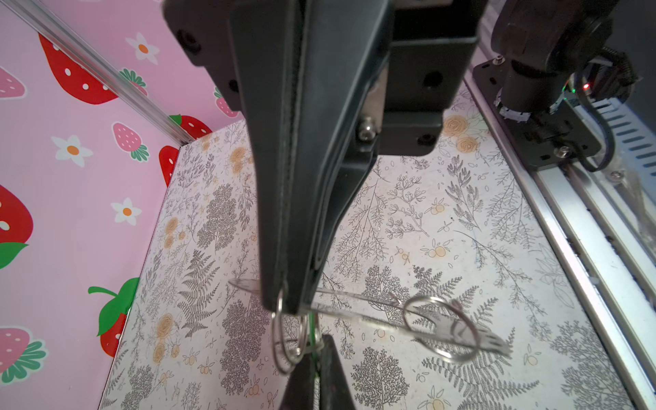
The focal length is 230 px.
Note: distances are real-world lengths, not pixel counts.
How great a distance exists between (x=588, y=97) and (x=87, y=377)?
0.829 meters

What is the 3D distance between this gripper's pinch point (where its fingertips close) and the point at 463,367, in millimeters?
233

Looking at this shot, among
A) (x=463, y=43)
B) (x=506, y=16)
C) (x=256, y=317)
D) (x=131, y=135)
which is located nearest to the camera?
(x=463, y=43)

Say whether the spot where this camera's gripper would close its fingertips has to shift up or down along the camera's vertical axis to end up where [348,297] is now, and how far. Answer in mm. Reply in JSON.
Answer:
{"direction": "down", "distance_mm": 53}

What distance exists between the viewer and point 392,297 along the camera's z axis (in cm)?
29.4

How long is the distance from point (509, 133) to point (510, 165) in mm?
44

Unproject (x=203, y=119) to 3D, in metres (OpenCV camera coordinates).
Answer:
(-0.348, -0.274, 0.694)

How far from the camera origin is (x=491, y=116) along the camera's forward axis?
0.338m

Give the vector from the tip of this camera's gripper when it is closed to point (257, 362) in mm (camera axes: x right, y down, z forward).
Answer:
(-87, 145, 234)

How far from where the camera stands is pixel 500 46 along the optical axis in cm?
25.1

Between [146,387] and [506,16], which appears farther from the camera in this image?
[146,387]

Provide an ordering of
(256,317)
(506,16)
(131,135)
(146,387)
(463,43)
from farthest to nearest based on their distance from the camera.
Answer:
(131,135) > (146,387) > (256,317) > (506,16) > (463,43)

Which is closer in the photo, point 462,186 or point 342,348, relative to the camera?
point 342,348

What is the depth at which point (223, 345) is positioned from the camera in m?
0.361

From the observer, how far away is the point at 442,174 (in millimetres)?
334

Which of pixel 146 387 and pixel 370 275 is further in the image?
pixel 146 387

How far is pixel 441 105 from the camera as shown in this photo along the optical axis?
0.089 metres

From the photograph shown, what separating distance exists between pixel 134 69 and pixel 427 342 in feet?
2.630

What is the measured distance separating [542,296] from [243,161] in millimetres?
544

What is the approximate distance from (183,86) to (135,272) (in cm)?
45.2

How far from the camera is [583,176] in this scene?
266 millimetres

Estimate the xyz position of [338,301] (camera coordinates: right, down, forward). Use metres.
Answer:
(0.028, 0.111, 0.318)

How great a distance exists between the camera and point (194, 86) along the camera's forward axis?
0.605 meters

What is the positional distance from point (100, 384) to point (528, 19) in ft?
2.679

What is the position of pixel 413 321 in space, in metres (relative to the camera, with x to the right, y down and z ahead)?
(0.113, 0.117, 0.272)

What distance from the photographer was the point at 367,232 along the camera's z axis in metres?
0.343

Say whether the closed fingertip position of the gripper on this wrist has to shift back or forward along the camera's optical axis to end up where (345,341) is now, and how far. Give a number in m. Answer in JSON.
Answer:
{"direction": "forward", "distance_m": 0.200}
